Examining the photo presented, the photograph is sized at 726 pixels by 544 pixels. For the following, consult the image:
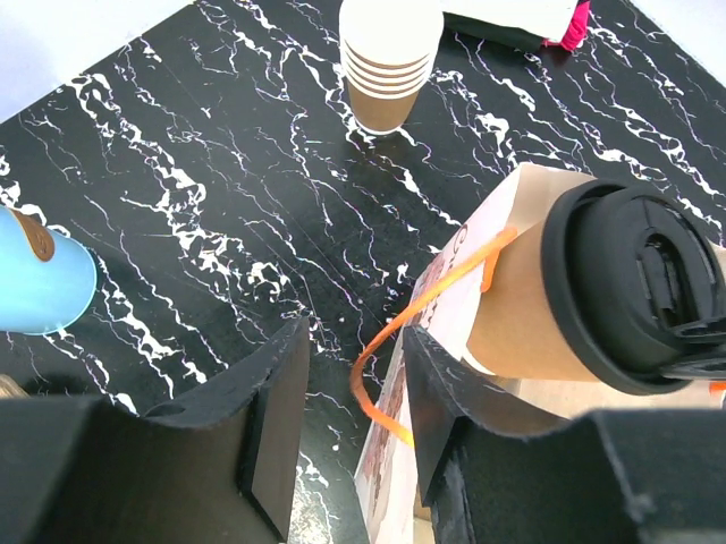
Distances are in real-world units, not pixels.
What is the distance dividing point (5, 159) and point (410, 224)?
1.472 feet

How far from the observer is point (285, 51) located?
52.2 centimetres

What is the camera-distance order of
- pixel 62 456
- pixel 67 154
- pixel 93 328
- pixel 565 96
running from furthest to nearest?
pixel 565 96 > pixel 67 154 > pixel 93 328 > pixel 62 456

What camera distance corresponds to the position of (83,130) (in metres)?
0.49

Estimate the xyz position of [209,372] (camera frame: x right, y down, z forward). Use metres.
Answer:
(-0.156, 0.096, 0.442)

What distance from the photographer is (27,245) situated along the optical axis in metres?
0.36

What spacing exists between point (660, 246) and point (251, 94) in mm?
461

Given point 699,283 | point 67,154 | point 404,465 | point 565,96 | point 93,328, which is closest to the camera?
point 699,283

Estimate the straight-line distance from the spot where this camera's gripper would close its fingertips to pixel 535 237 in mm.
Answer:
83

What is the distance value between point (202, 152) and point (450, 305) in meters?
0.38

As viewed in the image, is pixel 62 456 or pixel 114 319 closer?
pixel 62 456

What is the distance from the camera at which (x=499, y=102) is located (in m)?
0.52

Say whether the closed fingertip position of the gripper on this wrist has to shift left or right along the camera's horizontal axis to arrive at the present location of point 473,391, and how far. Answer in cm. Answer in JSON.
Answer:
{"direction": "right", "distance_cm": 2.4}

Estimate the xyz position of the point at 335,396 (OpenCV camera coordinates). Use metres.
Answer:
(-0.029, 0.120, 0.443)

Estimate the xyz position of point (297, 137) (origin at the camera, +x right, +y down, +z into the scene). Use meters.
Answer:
(-0.076, -0.157, 0.499)

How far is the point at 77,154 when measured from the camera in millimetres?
484

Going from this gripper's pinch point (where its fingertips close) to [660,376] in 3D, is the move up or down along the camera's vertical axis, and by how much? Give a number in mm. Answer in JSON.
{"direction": "down", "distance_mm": 18}

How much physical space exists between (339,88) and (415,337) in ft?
1.49

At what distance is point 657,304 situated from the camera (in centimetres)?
16.3

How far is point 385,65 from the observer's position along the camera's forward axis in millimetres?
366

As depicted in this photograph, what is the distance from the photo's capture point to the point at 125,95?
501 mm

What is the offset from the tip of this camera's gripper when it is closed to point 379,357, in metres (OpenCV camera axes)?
(0.017, 0.064, 0.303)

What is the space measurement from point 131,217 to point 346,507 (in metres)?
0.37

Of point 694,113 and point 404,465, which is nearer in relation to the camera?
point 404,465

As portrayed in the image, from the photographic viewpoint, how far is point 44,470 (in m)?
0.03

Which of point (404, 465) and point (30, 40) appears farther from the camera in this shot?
point (30, 40)

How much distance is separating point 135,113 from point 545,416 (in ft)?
1.82
